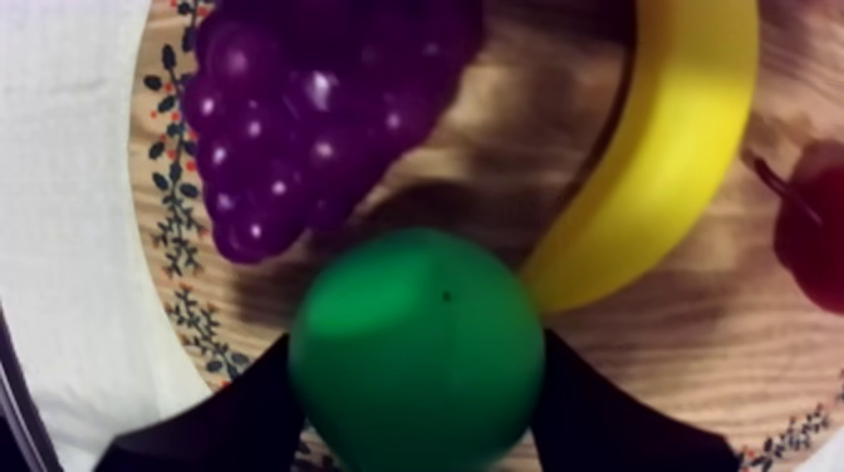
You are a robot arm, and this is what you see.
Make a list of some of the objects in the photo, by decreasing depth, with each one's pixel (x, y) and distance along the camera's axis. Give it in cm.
1. round wooden plate: [720, 338]; 14.3 cm
2. red toy cherry: [809, 234]; 11.1 cm
3. yellow toy banana: [680, 131]; 9.7 cm
4. purple toy grapes: [298, 109]; 9.5 cm

